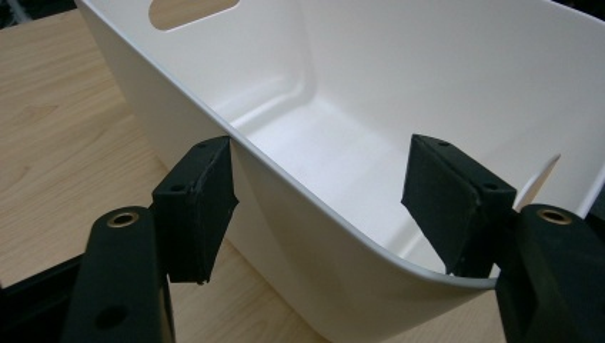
(1) Distance of the spot at (504, 239) from the lens? I need it in mm.
Solution: around 73 mm
(2) Is the separation between the spot at (113, 203) and the camera under 150 mm? Write 1 for yes and 0 for no.
Solution: 0
(3) The spot at (274, 17) closer than 500 mm to the lens? Write 1 for yes and 0 for no.
Solution: 1
(4) How far is the spot at (274, 17) to the spot at (113, 203)? I need it in mm.
Solution: around 214 mm
(5) What's the camera's distance to the spot at (294, 299)? I need it in mm.
Solution: around 177 mm
(6) What's the camera depth reading for the spot at (391, 173)? I need it in mm.
Solution: around 265 mm
(7) From the camera, how far is the spot at (27, 185)? I need it in mm.
Solution: around 247 mm
